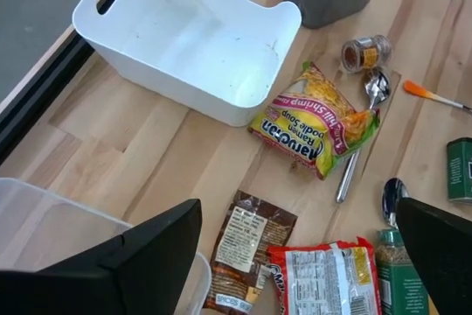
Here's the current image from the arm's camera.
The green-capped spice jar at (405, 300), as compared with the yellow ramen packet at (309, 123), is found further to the right in the image.
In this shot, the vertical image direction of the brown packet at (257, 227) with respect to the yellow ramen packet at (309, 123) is down.
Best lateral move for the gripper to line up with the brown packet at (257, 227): left.
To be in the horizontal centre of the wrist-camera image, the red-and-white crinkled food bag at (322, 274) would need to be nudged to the left.
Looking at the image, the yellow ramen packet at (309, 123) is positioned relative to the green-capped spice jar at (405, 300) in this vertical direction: up.
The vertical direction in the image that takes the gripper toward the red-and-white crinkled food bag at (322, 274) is down.
